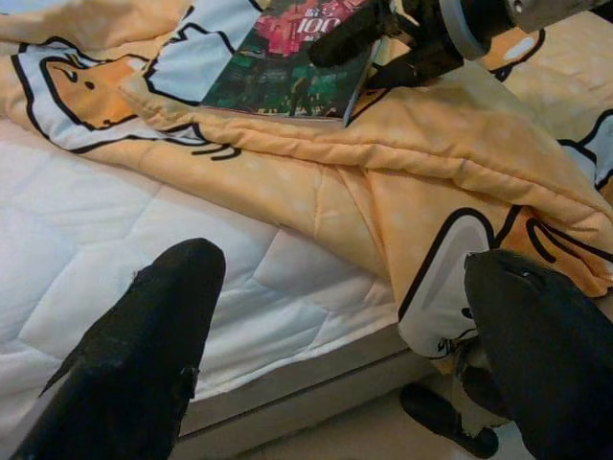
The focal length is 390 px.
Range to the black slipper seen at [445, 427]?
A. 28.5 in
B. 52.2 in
A. 28.5 in

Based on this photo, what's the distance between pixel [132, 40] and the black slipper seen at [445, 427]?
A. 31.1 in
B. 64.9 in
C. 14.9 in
A. 31.1 in

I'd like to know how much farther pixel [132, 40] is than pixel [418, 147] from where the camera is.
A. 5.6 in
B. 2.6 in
A. 5.6 in

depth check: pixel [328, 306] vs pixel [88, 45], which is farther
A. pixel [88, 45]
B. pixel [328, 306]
A. pixel [88, 45]

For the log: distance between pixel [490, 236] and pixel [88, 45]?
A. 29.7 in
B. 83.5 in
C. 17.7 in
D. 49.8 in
C. 17.7 in

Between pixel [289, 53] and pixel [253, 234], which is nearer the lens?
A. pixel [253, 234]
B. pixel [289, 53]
A. pixel [253, 234]

